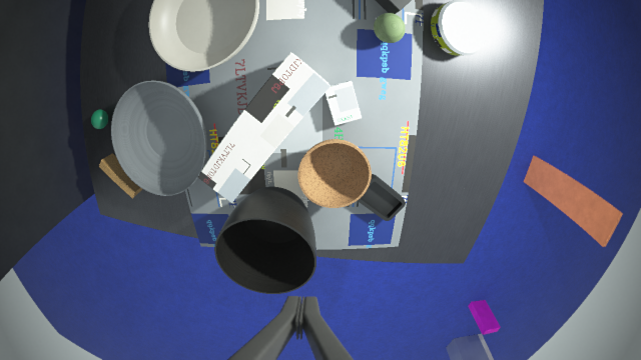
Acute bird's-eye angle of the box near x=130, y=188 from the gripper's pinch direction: 43°
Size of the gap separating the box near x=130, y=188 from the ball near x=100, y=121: 54 millimetres
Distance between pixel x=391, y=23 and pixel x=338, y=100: 127 millimetres
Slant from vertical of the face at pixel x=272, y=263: 7°
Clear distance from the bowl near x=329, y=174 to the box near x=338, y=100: 20 millimetres
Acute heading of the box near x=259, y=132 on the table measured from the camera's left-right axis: 48°
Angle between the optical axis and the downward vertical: 25°
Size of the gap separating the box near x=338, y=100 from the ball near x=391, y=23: 71 millimetres
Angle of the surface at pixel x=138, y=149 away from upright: 60°
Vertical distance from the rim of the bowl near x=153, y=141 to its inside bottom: 42 millimetres
